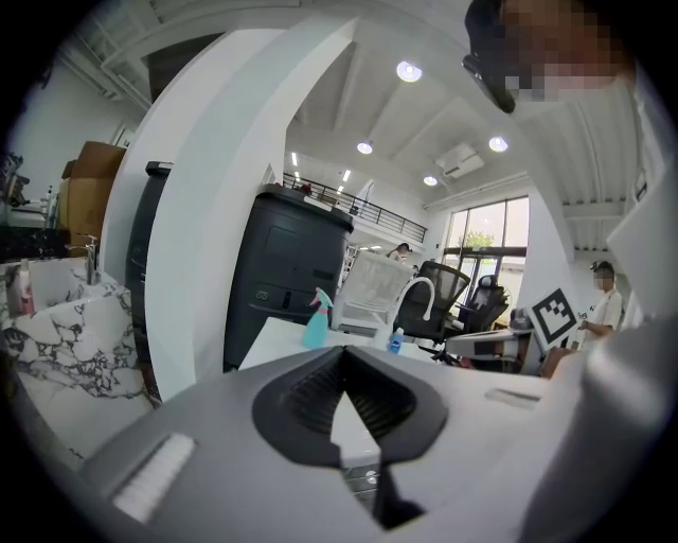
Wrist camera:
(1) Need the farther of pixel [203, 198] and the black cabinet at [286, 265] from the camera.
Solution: the black cabinet at [286, 265]
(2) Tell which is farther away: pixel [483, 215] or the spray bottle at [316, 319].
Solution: pixel [483, 215]
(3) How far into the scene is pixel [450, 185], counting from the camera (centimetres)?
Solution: 517.8 centimeters
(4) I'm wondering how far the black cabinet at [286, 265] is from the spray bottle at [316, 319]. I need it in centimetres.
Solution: 30.2 centimeters
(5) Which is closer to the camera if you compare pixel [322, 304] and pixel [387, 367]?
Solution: pixel [387, 367]
